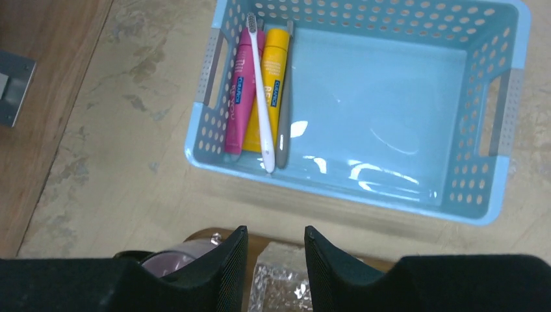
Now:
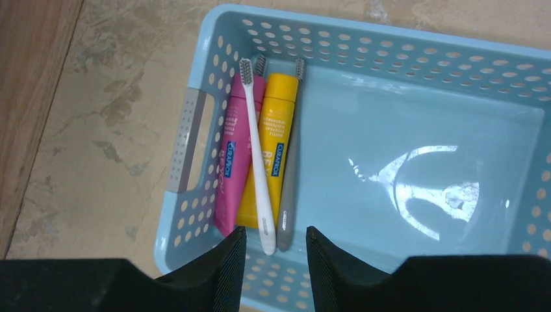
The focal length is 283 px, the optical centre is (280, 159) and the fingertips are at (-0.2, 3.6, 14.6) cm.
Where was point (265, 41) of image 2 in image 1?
[264, 5]
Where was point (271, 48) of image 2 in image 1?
[268, 12]
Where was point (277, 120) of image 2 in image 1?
[274, 62]
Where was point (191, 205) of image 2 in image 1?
[210, 120]
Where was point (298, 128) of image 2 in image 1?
[289, 72]
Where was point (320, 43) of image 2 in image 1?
[305, 2]
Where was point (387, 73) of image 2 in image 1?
[354, 28]
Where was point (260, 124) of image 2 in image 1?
[262, 66]
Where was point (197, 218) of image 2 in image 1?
[214, 135]
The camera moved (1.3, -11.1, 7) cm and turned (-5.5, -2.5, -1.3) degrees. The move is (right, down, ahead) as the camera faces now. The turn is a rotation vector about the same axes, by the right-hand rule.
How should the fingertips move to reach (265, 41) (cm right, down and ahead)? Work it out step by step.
In image 1: (264, 5)
Lens distortion: small
With the camera's turn undone = (264, 5) rotated by (5.5, 2.5, 1.3) degrees = (280, -32)
Disparity in y = -32 - 41 = -73 px
Pixels from centre = -32 - 159 = -191 px
Depth = (focal length × move down - pixels from centre × move ahead) / disparity = (283 × (-11.1) - (-191) × 7) / (-73) = (-3141.3 - (-1337)) / (-73) = -1804.3 / (-73) = 24.7 cm
Right of the camera = (x - centre x) × depth / focal length = (265 - 280) × 24.7 / 283 = -1.3 cm
Down from the camera = (y - centre y) × depth / focal length = (41 - 159) × 24.7 / 283 = -10.3 cm
Offset = (right, down, depth) - fingertips = (-1.3, -10.3, 24.7) - (-0.2, 3.6, 14.6) = (-1.1, -13.9, 10.1) cm
Is that point where the fingertips would close? no
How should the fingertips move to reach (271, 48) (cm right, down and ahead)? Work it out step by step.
In image 1: (268, 12)
Lens distortion: small
With the camera's turn undone = (268, 12) rotated by (5.5, 2.5, 1.3) degrees = (284, -24)
Disparity in y = -24 - 48 = -72 px
Pixels from centre = -24 - 159 = -183 px
Depth = (focal length × move down - pixels from centre × move ahead) / disparity = (283 × (-11.1) - (-183) × 7) / (-72) = (-3141.3 - (-1281)) / (-72) = -1860.3 / (-72) = 25.8 cm
Right of the camera = (x - centre x) × depth / focal length = (271 - 280) × 25.8 / 283 = -0.8 cm
Down from the camera = (y - centre y) × depth / focal length = (48 - 159) × 25.8 / 283 = -10.1 cm
Offset = (right, down, depth) - fingertips = (-0.8, -10.1, 25.8) - (-0.2, 3.6, 14.6) = (-0.6, -13.7, 11.2) cm
Is that point where the fingertips would close? no
